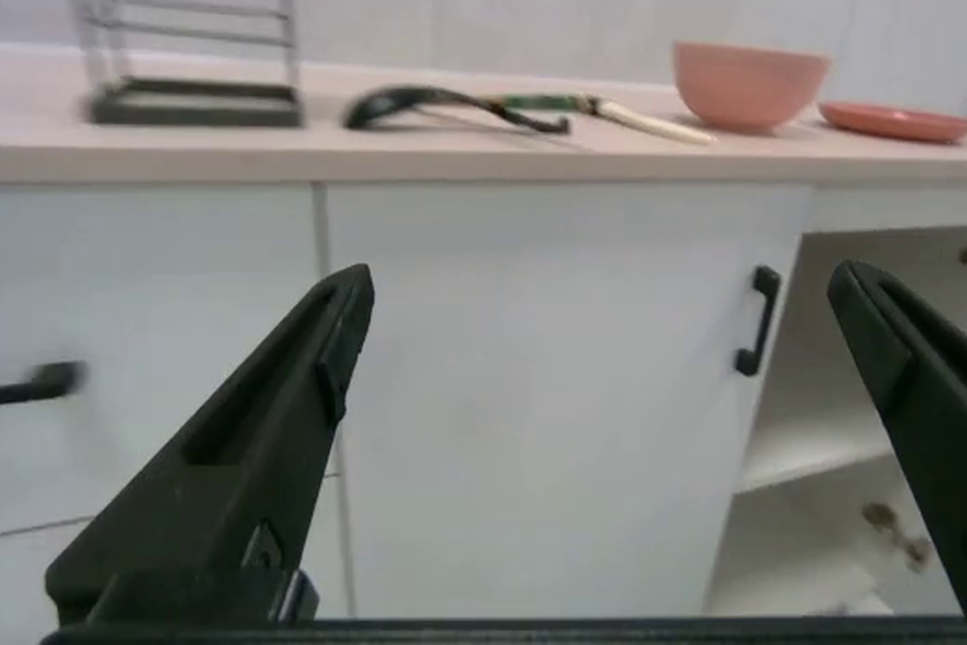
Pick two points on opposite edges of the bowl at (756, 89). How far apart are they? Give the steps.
True size ≈ 12.5 cm
Endpoints: (677, 83), (813, 95)
Size in the image = sqrt((813 - 677)^2 + (95 - 83)^2) = 137 px
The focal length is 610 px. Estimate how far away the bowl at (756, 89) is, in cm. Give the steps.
Distance from the camera = focal length * true size / size in the image = 610 * 12.5 / 137 = 55.7 cm
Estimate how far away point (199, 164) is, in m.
0.317
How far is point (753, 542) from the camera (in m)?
0.953
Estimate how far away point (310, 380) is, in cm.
9.5
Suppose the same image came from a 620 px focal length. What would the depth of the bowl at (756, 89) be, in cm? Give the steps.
Distance from the camera = focal length * true size / size in the image = 620 * 12.5 / 137 = 56.6 cm
